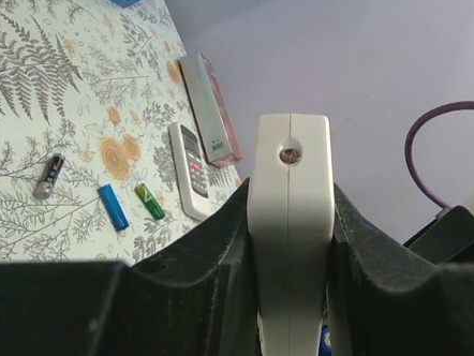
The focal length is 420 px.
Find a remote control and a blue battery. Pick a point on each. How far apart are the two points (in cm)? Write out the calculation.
Remote control: pixel (192, 175), depth ≈ 54.1 cm
Blue battery: pixel (114, 209), depth ≈ 37.3 cm
Gap across the image ≈ 3.3 cm
Depth gap = 54.1 - 37.3 = 16.8 cm
Total distance = sqrt(gap across the image^2 + depth gap^2) = sqrt(3.3^2 + 16.8^2) = 17.1 cm
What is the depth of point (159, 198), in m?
0.471
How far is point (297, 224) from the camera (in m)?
0.091
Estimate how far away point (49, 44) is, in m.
0.387
